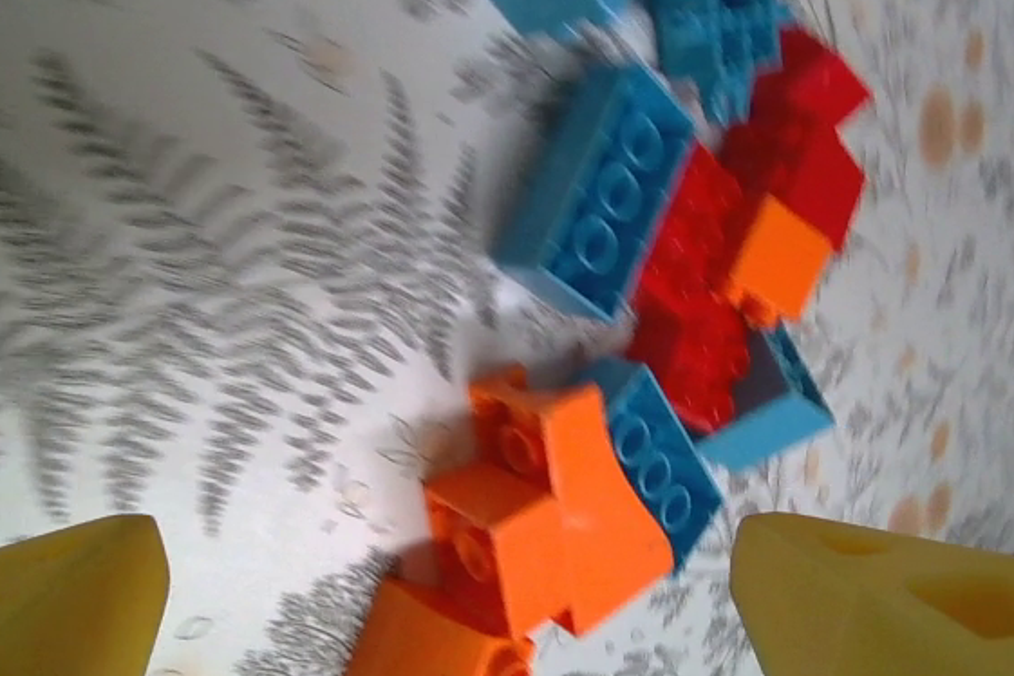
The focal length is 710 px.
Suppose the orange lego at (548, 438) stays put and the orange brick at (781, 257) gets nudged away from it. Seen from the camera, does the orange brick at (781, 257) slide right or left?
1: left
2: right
2
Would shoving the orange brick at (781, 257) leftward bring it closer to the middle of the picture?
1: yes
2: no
1
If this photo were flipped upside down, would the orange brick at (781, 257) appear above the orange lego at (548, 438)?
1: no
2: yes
1
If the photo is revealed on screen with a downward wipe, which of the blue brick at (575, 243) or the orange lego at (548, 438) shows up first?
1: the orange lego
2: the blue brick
2
